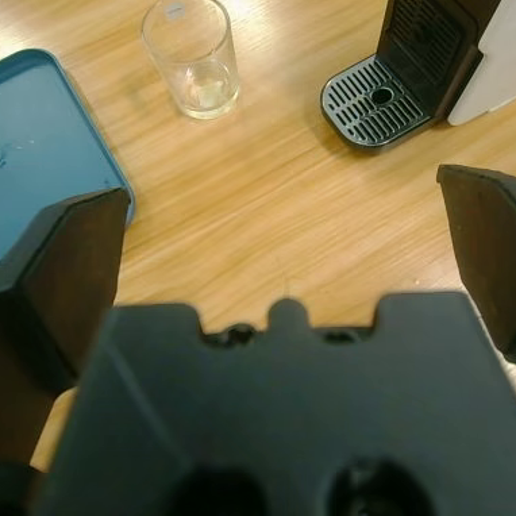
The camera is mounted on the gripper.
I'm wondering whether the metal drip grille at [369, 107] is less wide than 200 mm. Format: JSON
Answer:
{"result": true}
